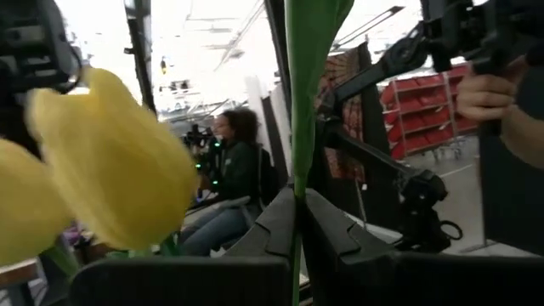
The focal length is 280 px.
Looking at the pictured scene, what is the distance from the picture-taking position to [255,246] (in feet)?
0.20

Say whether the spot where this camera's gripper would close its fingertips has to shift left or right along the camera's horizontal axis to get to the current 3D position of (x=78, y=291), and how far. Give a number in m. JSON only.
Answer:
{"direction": "left", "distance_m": 0.035}

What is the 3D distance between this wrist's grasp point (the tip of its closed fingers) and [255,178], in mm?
1910

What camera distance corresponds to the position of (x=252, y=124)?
6.929 feet

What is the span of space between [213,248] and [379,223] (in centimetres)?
161.0

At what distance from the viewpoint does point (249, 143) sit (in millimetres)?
2080

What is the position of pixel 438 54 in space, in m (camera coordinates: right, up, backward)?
(0.270, 0.165, -0.448)

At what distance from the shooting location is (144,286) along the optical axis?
0.03 metres

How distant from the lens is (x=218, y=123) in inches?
82.50

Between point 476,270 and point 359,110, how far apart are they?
258.4cm

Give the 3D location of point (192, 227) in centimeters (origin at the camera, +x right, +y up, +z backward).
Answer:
(-58.7, -51.7, -197.9)

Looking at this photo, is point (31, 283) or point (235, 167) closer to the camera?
point (31, 283)

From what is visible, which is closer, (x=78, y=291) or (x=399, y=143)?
(x=78, y=291)

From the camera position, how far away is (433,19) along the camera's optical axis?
1.373 ft

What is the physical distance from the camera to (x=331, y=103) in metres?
0.68

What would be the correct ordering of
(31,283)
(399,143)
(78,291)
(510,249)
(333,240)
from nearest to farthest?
1. (78,291)
2. (333,240)
3. (31,283)
4. (510,249)
5. (399,143)

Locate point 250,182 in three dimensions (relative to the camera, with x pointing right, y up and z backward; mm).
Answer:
(-170, -192, -1983)

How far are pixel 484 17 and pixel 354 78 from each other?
26.7 cm

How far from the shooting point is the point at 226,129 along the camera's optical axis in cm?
206.7

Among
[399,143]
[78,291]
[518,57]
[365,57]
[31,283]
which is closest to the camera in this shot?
[78,291]

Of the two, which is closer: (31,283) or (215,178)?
(31,283)

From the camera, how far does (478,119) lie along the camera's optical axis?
1.391ft

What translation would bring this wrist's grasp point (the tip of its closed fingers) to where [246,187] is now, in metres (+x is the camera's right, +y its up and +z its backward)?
(-0.209, -0.208, -1.859)

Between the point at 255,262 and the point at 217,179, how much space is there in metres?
2.02

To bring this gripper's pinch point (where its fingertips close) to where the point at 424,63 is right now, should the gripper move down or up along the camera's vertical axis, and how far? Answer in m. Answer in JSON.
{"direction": "up", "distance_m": 0.183}

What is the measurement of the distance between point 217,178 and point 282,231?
1.99m

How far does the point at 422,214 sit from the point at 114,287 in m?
0.61
